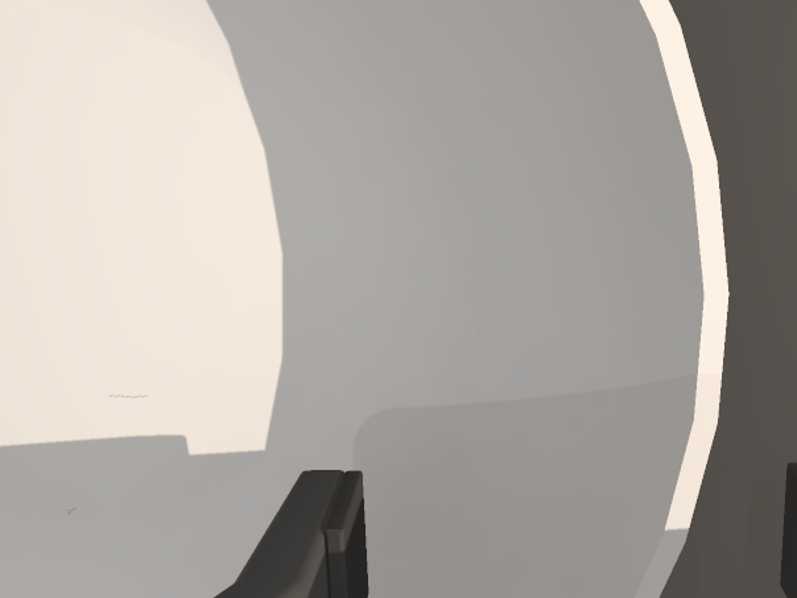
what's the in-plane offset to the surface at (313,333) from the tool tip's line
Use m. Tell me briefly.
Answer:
0.040 metres to the left and 0.024 metres up, roughly.
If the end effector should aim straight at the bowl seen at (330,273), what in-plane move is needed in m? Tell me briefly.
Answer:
Approximately 0.037 metres to the left and 0.033 metres up.
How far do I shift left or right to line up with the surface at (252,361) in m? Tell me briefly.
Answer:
Should be 0.050 metres to the left.
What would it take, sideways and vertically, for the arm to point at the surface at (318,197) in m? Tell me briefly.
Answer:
0.038 metres to the left and 0.045 metres up.
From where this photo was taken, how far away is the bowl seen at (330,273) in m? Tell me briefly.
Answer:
Close to 0.152 metres.
